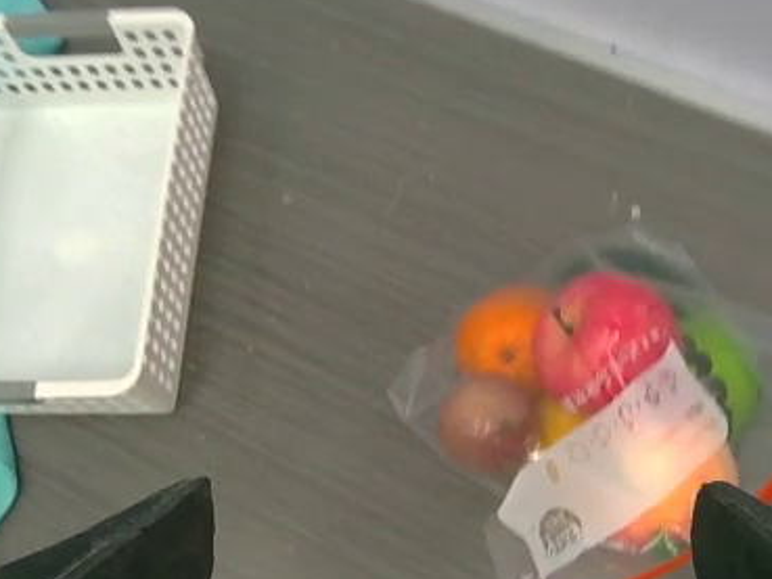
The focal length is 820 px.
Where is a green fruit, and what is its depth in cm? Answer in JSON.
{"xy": [716, 358], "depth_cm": 47.3}
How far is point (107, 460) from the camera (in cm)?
57.0
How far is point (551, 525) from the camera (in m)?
0.405
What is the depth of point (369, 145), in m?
0.639
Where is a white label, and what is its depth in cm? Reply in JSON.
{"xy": [632, 452], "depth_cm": 40.0}
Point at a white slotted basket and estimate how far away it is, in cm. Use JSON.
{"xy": [19, 279], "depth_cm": 61.8}
